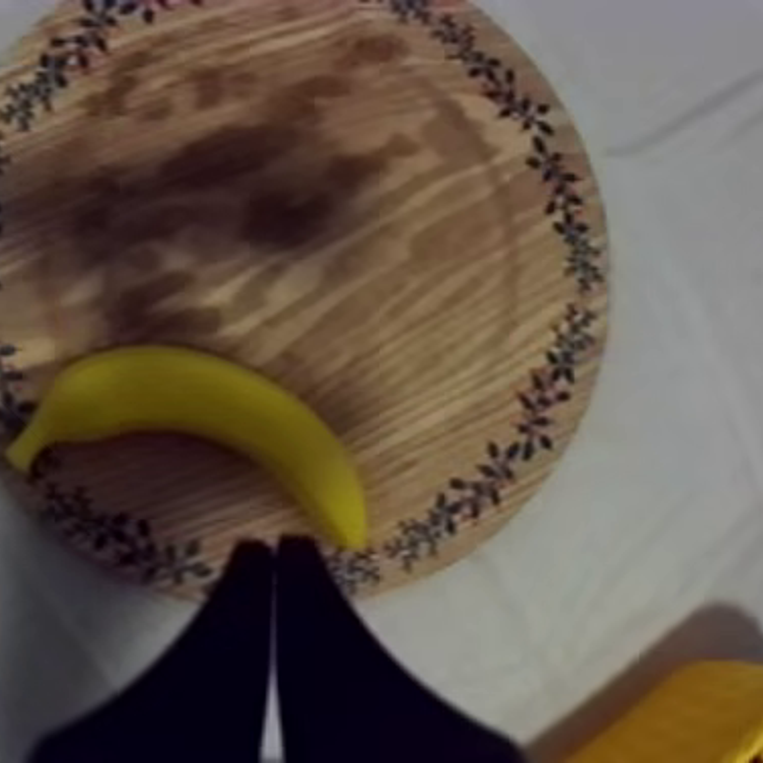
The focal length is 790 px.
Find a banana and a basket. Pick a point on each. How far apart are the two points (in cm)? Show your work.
Banana: at (147, 388), depth ~ 29.2 cm
Basket: at (733, 711), depth ~ 29.7 cm
Offset in the image plane ~ 29.3 cm
Depth offset = 29.7 - 29.2 = 0.5 cm
Distance = sqrt(offset in the image plane**2 + depth offset**2) = sqrt(29.3**2 + 0.5**2) = 29.3 cm
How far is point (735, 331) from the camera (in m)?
0.381
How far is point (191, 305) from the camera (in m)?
0.326
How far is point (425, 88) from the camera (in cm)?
34.3
